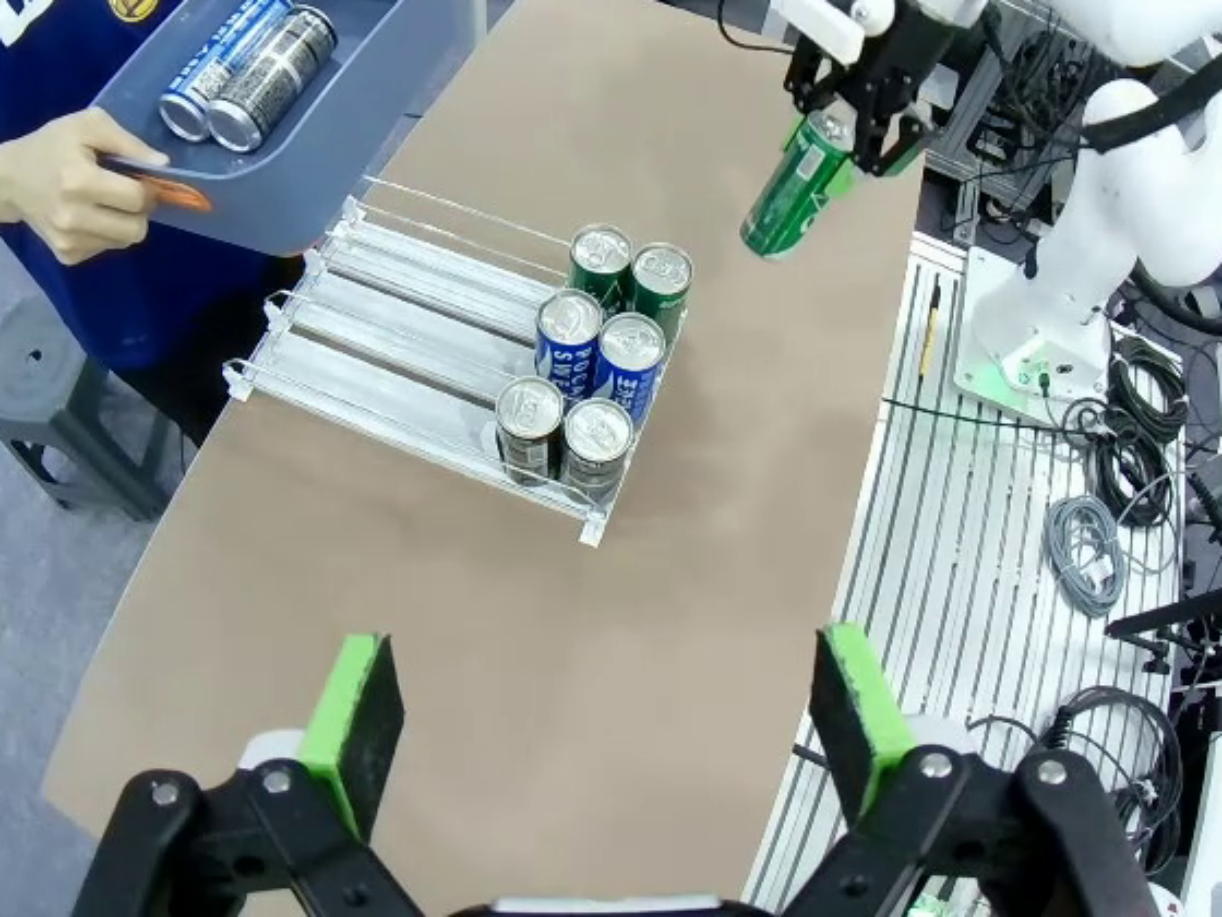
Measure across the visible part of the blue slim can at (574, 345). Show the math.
Real size ≈ 4.6 cm
Edge pixels: (538, 341), (596, 349)
Size in the image = √((596 − 538)² + (349 − 341)²) = 59 px
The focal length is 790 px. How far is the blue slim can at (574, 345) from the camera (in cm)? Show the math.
Distance from the camera = focal length × real size ÷ size in the image = 790 × 4.6 ÷ 59 = 61.6 cm
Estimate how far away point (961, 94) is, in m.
1.977
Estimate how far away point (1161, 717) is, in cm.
73.9
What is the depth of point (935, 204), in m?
2.098
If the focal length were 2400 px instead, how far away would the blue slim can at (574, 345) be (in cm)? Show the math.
Distance from the camera = focal length × real size ÷ size in the image = 2400 × 4.6 ÷ 59 = 187.1 cm
